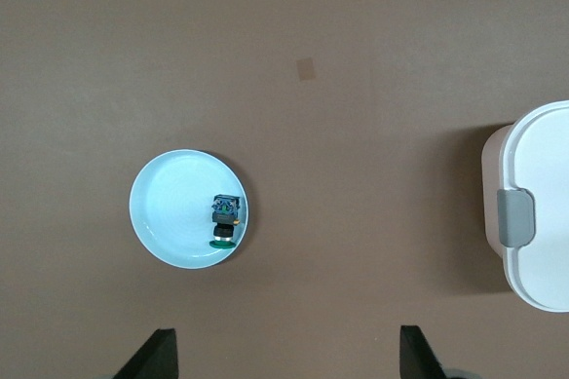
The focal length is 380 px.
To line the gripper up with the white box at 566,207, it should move 283 millimetres right and 24 millimetres up.
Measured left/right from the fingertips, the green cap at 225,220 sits 122 millimetres left.
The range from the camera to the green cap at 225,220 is 558 millimetres.
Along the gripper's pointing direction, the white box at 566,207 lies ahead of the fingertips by 246 millimetres.
